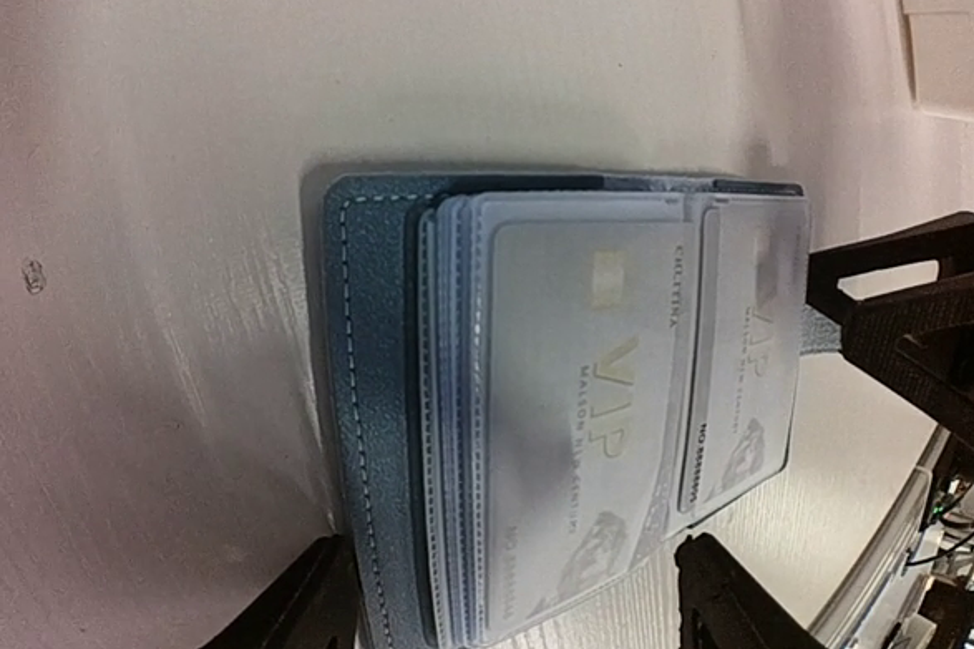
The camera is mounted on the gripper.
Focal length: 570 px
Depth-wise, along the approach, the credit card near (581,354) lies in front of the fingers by 2.9 cm.
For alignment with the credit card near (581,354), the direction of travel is right.
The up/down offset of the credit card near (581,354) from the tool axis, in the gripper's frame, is 2.9 cm up.
